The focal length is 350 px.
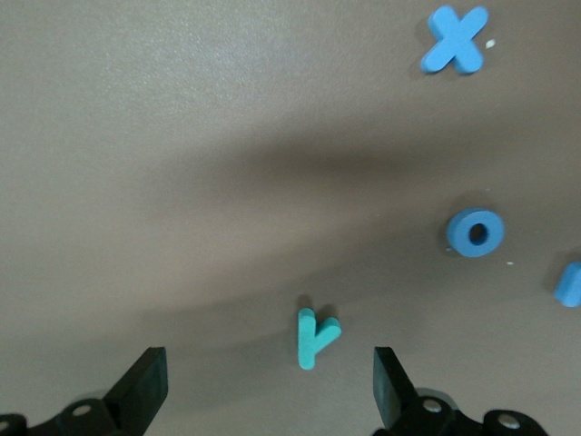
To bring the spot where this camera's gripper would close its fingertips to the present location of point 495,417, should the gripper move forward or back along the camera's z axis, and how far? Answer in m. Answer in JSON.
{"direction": "back", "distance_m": 0.066}

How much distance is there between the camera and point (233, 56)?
150mm

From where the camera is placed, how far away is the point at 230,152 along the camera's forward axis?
0.16 m

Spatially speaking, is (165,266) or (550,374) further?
(550,374)

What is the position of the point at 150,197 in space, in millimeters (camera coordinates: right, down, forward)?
(-68, -12, 167)

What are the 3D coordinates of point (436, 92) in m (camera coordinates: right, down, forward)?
(0.064, -0.058, 0.157)

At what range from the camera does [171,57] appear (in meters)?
0.15

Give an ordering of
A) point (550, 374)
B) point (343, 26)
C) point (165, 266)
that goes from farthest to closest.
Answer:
1. point (550, 374)
2. point (165, 266)
3. point (343, 26)

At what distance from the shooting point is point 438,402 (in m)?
0.10

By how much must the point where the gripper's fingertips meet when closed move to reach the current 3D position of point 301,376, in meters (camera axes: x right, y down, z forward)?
(0.015, 0.027, 0.037)

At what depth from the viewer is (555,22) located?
0.15m

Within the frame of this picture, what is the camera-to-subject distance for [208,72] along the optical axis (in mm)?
151

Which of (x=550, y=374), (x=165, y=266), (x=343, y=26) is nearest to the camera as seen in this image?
(x=343, y=26)

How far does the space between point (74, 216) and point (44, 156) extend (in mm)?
30

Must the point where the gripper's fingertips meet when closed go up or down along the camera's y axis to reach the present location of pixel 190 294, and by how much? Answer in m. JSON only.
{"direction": "up", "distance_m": 0.024}

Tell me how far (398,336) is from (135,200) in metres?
0.16

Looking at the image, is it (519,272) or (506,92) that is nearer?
(506,92)

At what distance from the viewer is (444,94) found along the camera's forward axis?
0.516ft

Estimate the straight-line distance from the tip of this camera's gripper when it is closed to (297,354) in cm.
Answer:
3.7

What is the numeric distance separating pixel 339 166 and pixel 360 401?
14.1 centimetres

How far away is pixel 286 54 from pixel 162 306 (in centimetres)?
13.8

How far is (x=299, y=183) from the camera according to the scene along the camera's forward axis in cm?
16.8

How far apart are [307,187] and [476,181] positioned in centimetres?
8.2

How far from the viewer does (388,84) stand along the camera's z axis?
0.509 ft

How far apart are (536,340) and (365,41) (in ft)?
0.62

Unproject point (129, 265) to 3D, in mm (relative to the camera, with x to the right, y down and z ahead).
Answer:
(-83, 22, 177)
